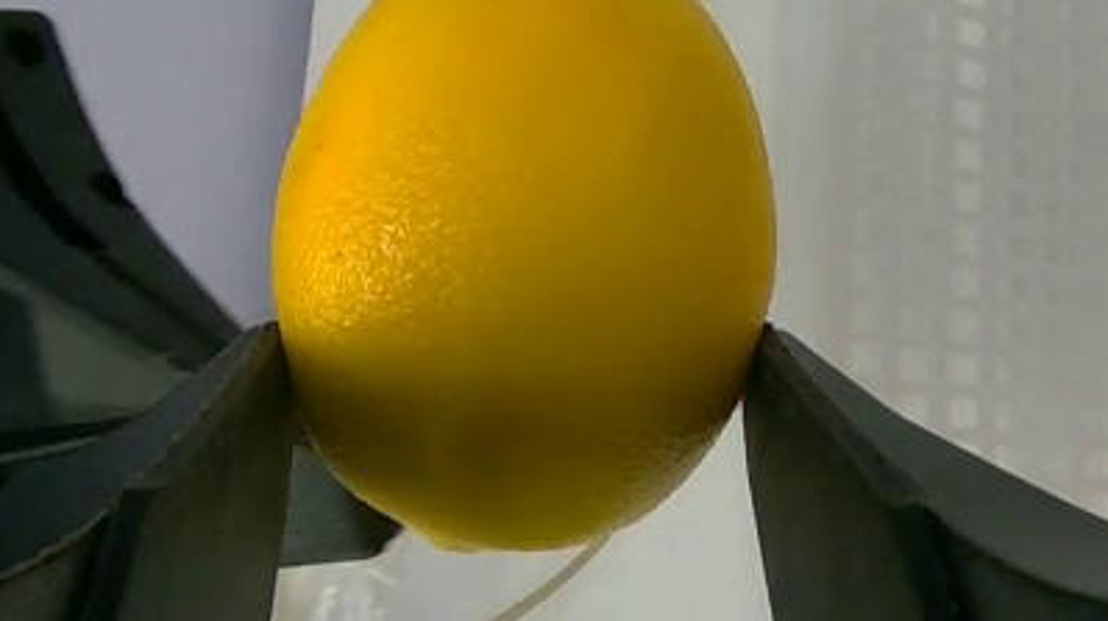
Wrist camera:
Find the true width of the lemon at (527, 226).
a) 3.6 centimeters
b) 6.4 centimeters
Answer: b)
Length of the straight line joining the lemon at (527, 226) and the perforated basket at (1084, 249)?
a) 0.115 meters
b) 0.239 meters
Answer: b)
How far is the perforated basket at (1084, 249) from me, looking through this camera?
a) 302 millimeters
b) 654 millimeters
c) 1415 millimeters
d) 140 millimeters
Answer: a)
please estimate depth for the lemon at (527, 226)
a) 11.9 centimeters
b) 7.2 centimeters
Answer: a)
